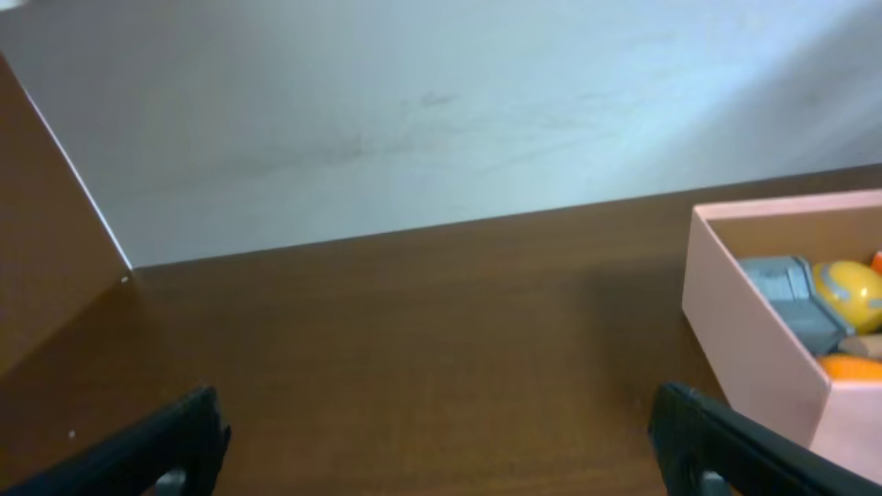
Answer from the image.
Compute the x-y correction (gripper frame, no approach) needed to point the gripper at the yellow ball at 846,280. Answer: Move the gripper 28.9cm to the right and 8.7cm down.
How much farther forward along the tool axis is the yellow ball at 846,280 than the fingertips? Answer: Roughly 20.5cm ahead of the tips.
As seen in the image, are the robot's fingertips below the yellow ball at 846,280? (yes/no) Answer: Yes.
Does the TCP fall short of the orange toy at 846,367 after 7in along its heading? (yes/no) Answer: no
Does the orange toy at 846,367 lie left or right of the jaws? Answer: Going by the photo, right.
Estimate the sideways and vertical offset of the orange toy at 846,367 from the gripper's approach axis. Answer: In the gripper's frame, pointing the fingers straight at the orange toy at 846,367 calls for a shift of 23.0cm to the right and 9.9cm down.
